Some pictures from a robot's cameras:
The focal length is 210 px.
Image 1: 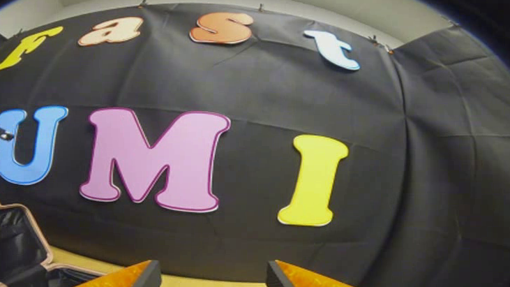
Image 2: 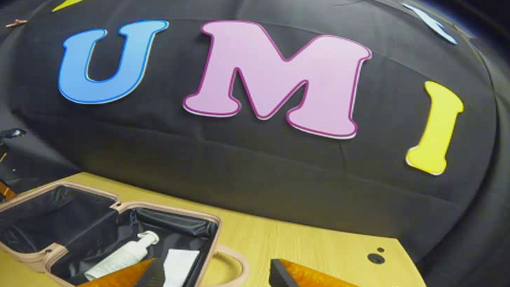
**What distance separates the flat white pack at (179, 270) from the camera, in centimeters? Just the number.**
25.5

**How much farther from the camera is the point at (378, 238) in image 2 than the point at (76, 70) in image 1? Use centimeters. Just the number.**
11.0

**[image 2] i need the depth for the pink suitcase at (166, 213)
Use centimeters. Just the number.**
39.7

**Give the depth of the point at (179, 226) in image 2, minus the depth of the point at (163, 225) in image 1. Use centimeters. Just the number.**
-7.2

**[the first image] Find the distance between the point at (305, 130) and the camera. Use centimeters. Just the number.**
54.6

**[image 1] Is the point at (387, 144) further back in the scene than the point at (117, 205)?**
yep

